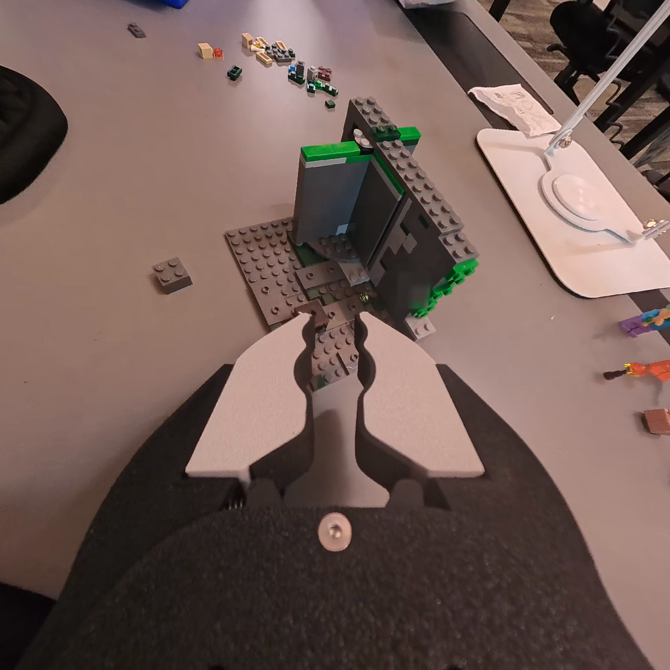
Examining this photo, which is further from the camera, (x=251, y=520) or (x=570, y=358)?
(x=570, y=358)

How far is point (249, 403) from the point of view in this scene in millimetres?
80

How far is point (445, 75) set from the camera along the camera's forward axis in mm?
366

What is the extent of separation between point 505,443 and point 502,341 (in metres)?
0.171

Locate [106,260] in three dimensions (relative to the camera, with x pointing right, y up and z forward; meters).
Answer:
(-0.142, 0.047, 0.175)

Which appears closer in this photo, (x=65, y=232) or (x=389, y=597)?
(x=389, y=597)

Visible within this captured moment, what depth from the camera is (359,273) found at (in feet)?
0.671

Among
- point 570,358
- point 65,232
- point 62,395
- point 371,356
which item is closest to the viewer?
point 371,356

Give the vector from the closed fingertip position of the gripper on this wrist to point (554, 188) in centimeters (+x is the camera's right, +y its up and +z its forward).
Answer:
(23.1, 14.5, 15.2)

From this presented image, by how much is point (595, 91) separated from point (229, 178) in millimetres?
356

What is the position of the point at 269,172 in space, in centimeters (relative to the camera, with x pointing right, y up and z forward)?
(-5.4, 13.4, 23.3)

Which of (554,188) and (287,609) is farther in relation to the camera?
(554,188)

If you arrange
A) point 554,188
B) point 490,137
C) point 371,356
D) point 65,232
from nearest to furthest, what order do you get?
point 371,356, point 65,232, point 554,188, point 490,137

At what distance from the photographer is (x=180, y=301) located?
0.175 meters

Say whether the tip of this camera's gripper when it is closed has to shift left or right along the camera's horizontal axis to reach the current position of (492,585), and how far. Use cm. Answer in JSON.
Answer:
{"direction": "right", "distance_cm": 2.4}

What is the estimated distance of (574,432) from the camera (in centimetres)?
19.7

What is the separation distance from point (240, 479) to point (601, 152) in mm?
559

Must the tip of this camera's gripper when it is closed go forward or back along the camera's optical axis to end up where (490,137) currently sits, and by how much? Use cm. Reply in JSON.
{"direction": "forward", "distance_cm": 17.8}

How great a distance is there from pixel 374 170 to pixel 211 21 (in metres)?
0.319

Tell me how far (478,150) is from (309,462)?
0.377 m

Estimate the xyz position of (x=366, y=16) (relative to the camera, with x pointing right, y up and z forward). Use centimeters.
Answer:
(4.3, 43.4, 38.4)

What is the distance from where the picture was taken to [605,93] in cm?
214.9

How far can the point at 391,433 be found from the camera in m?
0.071

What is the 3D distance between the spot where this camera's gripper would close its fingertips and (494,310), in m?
0.153

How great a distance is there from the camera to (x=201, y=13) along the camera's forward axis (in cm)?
30.4

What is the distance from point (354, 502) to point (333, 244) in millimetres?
166

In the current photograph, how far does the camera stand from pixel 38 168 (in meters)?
0.185
